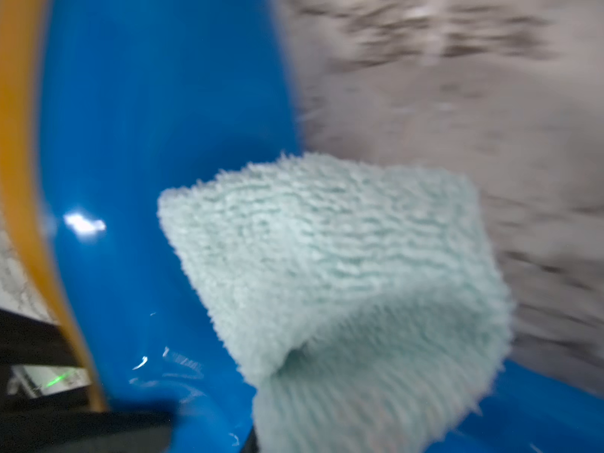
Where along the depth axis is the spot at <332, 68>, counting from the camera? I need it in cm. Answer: 10.4 cm from the camera.
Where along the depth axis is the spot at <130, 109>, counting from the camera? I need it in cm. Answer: 6.0 cm from the camera.
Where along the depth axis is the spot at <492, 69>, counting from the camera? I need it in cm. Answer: 8.5 cm from the camera.
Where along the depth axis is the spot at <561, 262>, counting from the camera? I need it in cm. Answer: 8.5 cm from the camera.
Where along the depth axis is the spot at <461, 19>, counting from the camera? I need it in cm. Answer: 8.7 cm from the camera.
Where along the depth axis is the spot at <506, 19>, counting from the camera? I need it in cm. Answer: 8.3 cm from the camera.
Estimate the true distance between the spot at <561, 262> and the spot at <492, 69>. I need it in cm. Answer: Looks like 6.3 cm.
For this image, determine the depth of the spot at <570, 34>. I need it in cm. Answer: It's about 7.8 cm away.
